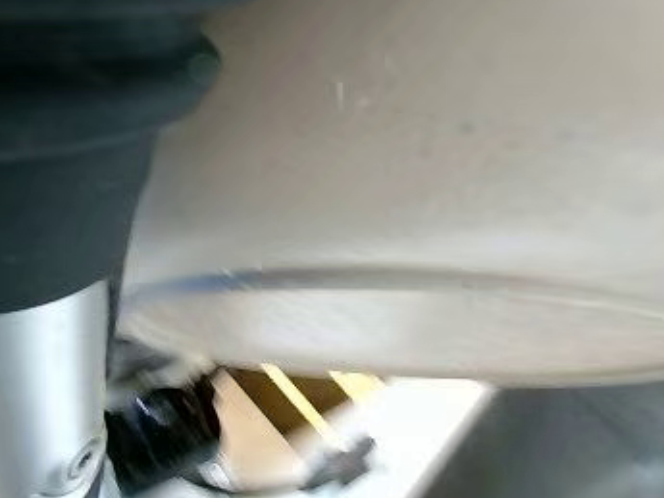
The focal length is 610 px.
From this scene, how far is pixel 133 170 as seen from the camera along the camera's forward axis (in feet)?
0.272

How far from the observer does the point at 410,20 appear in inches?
4.15

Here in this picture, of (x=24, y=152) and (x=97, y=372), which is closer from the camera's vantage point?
(x=24, y=152)

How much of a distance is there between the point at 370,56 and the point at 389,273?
4.9 cm

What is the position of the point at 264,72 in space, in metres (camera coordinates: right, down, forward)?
(-0.013, -0.033, 0.115)

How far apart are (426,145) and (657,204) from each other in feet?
0.157

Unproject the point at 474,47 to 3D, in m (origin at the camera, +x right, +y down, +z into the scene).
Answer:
(0.025, -0.035, 0.105)

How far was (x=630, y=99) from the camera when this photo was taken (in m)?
0.106

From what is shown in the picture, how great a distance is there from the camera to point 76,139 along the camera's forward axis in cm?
7.1

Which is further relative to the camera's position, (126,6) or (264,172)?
(264,172)

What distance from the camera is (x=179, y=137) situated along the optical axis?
0.122m

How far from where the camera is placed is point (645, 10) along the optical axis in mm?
102

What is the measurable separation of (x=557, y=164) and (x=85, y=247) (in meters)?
0.082

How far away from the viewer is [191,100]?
76mm

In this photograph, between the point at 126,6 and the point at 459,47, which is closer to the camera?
the point at 126,6

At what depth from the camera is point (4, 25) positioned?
0.062m
